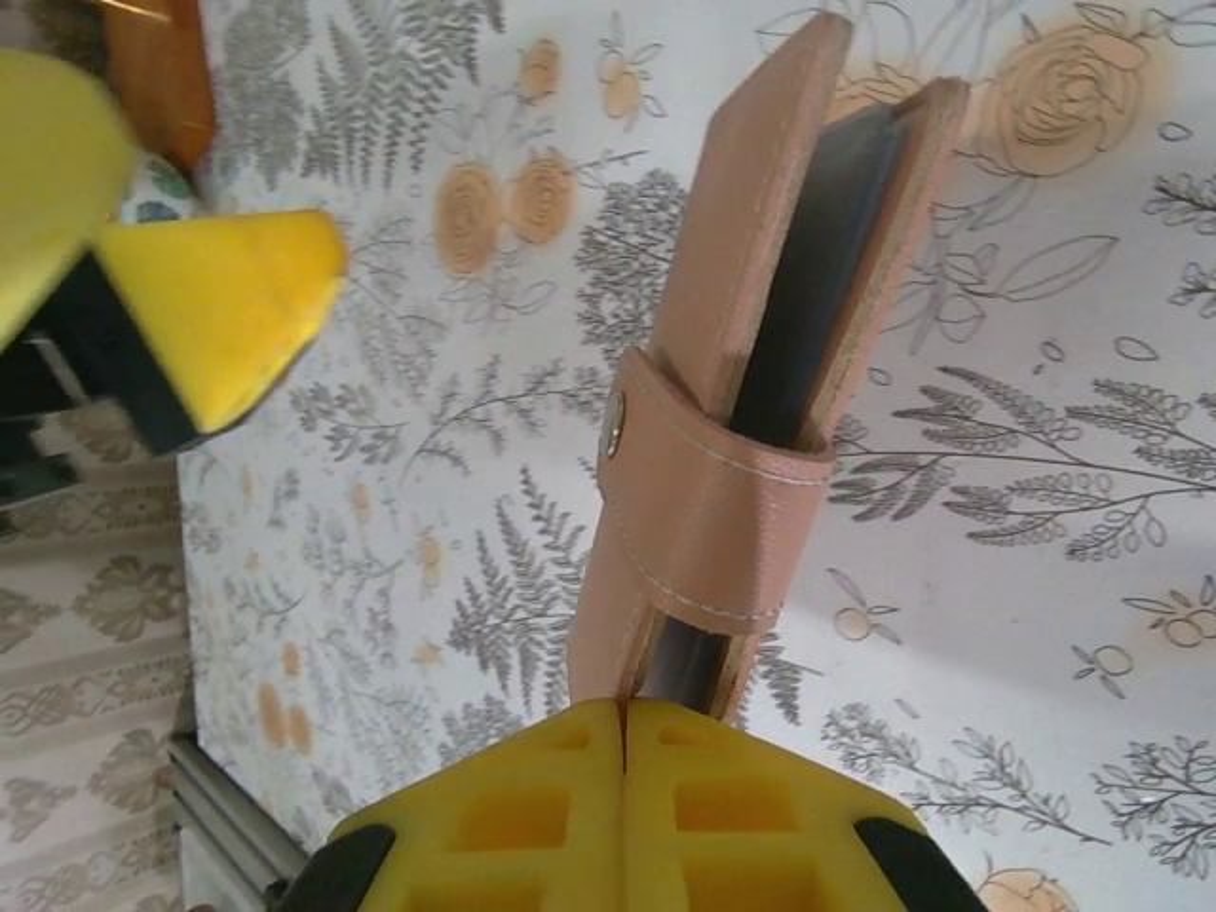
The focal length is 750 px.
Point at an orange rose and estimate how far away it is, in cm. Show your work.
Location: (466, 200)
Edges: (467, 162), (467, 274)
Apparent span = 274 - 162 = 112 px
True span ~ 3.9 cm
Distance from the camera = focal length * true span / apparent span = 750 * 3.9 / 112 = 26.1 cm
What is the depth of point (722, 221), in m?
0.085
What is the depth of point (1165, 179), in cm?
12.7
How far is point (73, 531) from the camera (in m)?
0.547
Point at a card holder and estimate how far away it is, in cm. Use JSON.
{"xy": [690, 455], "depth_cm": 7.9}
